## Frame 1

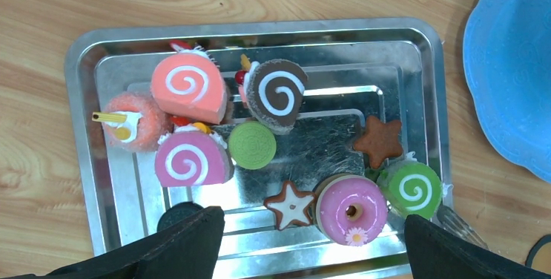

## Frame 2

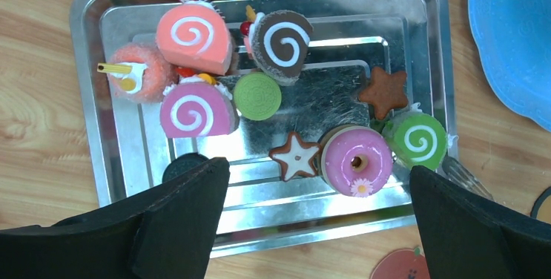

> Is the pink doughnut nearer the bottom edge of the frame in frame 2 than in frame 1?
no
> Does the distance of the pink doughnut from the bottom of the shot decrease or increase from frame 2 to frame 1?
decrease
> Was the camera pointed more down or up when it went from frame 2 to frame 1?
up
